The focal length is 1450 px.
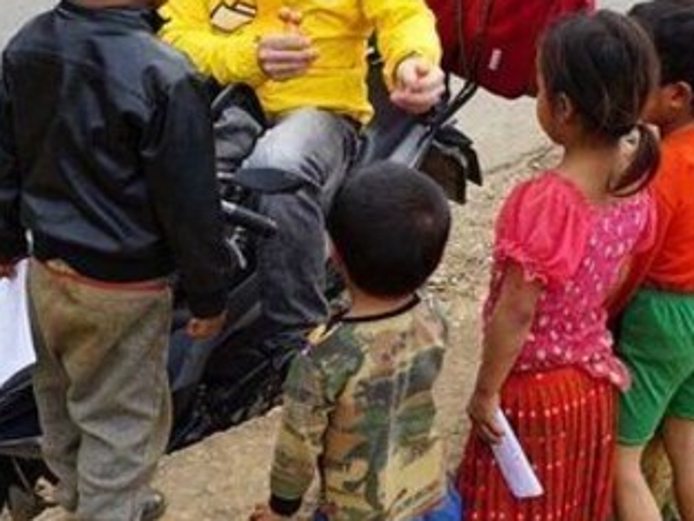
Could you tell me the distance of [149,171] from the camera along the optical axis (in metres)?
2.40

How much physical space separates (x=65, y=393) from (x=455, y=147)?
1.66 m

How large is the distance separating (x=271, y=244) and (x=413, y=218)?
76cm

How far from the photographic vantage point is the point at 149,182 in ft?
7.92

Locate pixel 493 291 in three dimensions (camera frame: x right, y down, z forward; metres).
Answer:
(0.28, 0.06, 2.82)

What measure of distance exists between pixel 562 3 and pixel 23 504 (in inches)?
71.2

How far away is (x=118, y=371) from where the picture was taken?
2.54 meters

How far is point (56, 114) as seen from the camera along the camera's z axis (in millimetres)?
2387

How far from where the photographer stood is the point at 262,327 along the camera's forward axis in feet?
10.7

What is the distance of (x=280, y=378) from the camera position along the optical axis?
134 inches

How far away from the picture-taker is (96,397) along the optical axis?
8.37ft

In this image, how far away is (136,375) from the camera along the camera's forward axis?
8.38ft

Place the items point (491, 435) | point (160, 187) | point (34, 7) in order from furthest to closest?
point (34, 7) → point (491, 435) → point (160, 187)

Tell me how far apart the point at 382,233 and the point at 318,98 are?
43.8 inches

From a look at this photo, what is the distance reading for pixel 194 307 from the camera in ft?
8.30

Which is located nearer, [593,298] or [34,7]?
[593,298]

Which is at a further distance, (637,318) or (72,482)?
(637,318)

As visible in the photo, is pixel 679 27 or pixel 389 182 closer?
pixel 389 182

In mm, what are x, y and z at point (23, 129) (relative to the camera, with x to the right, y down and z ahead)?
(-557, -225, 2461)

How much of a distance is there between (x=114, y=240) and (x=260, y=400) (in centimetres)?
109

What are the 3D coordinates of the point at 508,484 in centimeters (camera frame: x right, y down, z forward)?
(32, 44, 290)

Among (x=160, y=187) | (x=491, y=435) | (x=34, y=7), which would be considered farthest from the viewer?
(x=34, y=7)

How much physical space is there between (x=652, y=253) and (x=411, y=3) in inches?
32.7
